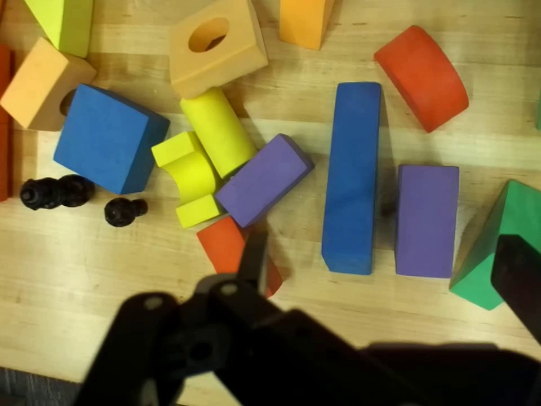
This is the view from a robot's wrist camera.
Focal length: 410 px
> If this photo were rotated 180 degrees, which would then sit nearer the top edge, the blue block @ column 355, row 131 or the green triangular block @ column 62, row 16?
the blue block
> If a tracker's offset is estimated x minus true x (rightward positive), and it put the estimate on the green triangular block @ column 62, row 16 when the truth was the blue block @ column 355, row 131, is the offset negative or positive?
negative
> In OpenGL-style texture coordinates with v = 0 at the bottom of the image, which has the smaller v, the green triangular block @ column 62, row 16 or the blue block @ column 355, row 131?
the blue block
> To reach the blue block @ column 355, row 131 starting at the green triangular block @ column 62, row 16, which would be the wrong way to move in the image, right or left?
left
